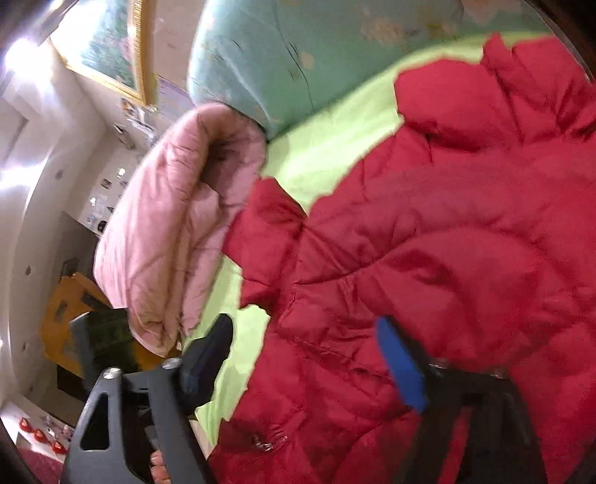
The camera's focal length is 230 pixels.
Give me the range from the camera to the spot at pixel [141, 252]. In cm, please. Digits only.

41.5

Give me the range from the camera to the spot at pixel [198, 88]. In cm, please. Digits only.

43.6

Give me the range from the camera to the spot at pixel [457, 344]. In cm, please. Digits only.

10.7

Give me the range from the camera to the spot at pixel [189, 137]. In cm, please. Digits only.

44.0

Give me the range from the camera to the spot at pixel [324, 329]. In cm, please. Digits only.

17.2

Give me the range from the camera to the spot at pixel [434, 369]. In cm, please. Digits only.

6.8

